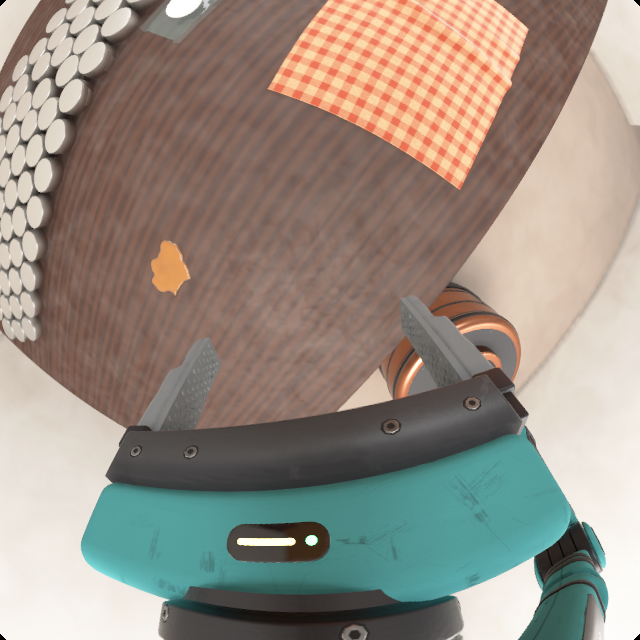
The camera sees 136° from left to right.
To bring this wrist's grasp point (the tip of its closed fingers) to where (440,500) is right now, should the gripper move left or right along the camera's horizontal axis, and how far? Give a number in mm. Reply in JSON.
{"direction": "right", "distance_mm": 30}

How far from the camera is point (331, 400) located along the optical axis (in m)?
0.517

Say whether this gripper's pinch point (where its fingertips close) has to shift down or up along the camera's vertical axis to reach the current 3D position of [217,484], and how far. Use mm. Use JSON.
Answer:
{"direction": "down", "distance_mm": 29}

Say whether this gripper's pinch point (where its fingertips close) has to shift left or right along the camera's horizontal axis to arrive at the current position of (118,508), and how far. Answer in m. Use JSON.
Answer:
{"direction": "left", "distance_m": 0.040}

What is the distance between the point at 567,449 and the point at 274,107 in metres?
2.103

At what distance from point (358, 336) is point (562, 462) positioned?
178.7cm

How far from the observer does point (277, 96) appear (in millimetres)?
277

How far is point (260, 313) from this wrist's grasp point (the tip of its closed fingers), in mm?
286

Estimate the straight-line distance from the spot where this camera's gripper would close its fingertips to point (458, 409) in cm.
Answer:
10.6

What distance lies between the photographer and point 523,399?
1.549m

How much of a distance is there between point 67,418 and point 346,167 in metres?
1.698

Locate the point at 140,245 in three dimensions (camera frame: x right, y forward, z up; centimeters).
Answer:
(-29.0, 35.8, 12.0)

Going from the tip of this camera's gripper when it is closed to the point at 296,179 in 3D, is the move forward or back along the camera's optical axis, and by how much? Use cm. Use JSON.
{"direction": "forward", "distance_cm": 18.3}

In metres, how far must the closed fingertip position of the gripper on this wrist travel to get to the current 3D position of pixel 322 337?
0.299

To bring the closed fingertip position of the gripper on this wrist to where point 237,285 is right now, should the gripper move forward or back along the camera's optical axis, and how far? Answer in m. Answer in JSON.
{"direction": "forward", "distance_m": 0.249}

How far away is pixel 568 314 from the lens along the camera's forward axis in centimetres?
134.6

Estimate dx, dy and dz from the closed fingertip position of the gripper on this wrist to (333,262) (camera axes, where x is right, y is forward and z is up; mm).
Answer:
(29, 241, 93)

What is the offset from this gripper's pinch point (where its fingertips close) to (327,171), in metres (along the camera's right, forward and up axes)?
(0.019, 0.180, 0.211)

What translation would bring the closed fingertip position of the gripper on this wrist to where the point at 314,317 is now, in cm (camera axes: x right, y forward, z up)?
(0.0, 28.1, 1.1)

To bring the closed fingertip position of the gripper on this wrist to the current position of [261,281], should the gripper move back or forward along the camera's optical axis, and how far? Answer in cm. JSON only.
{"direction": "forward", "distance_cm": 24.8}
